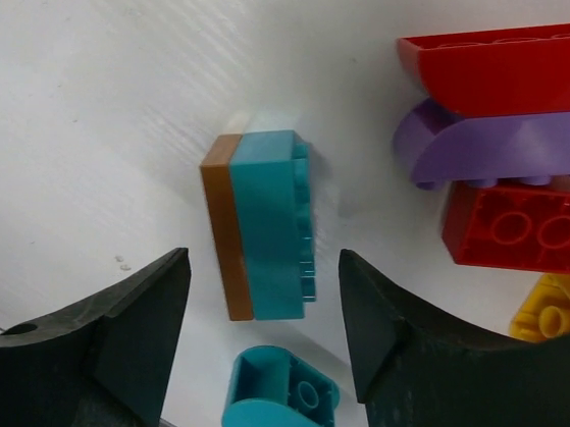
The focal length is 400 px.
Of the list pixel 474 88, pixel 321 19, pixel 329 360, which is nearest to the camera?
pixel 474 88

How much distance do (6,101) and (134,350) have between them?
0.379 feet

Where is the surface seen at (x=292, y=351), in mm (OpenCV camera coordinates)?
(3, 69, 201)

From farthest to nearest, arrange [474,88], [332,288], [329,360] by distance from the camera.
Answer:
[329,360], [332,288], [474,88]

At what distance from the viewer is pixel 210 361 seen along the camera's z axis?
0.681 feet

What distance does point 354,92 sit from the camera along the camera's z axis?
139 mm

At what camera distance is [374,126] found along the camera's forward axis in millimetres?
144

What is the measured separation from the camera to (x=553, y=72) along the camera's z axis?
0.339 ft

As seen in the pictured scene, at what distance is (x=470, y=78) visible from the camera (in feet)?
0.348

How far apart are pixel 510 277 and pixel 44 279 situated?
21.2 cm

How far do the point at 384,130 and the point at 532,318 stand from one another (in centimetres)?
10.7

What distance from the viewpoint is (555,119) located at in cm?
11.0

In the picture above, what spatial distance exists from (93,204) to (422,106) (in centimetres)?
13.5

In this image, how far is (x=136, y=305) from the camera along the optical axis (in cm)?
9.4

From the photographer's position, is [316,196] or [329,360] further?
[329,360]

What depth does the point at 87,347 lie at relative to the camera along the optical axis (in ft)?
0.233

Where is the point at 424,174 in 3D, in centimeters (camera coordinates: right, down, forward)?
(4.2, -1.2, 12.1)

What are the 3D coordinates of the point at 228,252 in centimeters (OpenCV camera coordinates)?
(-1.9, 1.3, 13.7)

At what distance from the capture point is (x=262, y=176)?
12.2 cm

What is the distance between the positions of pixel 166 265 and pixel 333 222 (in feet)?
0.234

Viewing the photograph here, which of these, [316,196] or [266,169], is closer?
[266,169]

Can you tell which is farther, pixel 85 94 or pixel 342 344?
pixel 342 344

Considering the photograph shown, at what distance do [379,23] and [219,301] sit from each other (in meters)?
0.133
